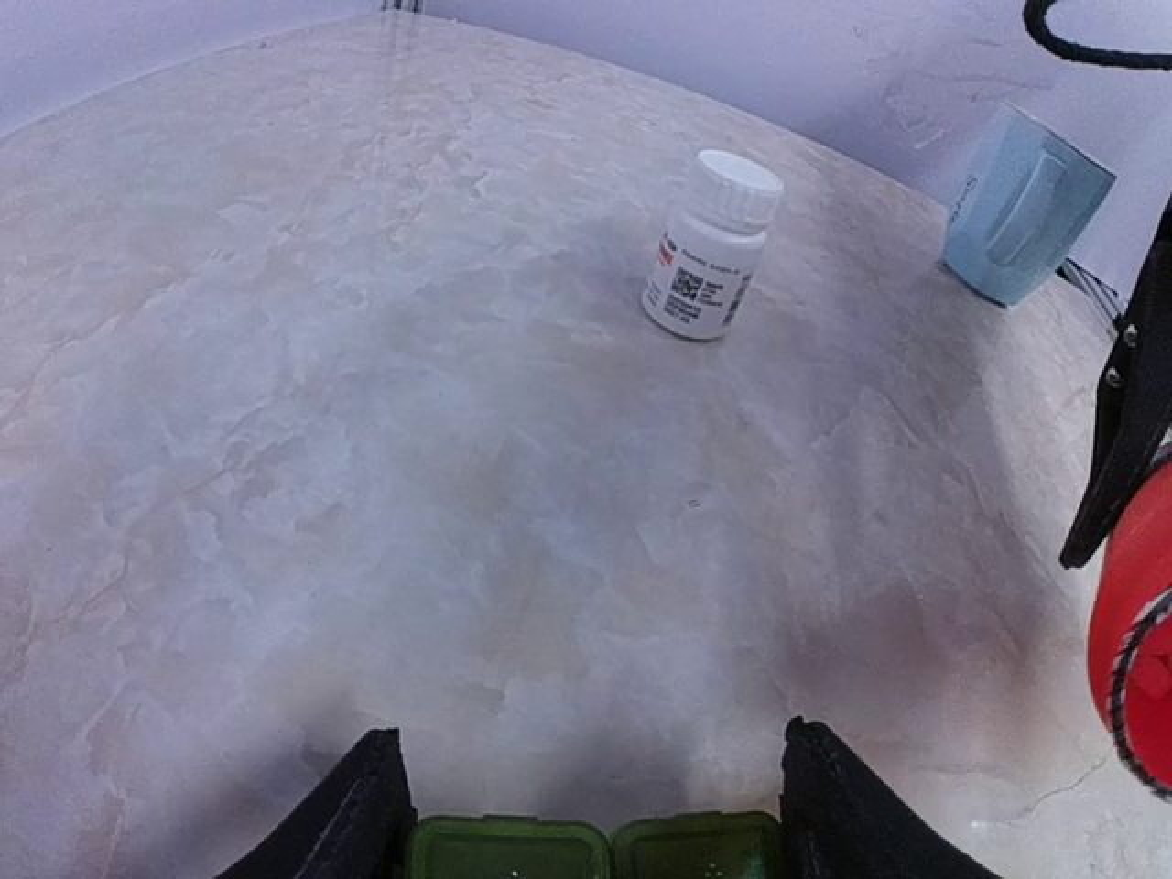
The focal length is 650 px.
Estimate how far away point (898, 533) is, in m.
0.177
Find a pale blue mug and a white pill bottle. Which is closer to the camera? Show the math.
Pale blue mug: pixel (1031, 193), depth ≈ 27.2 cm
White pill bottle: pixel (709, 248), depth ≈ 19.2 cm
Depths: 19.2 < 27.2
Closer: white pill bottle
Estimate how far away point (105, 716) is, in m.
0.090
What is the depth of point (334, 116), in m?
0.288
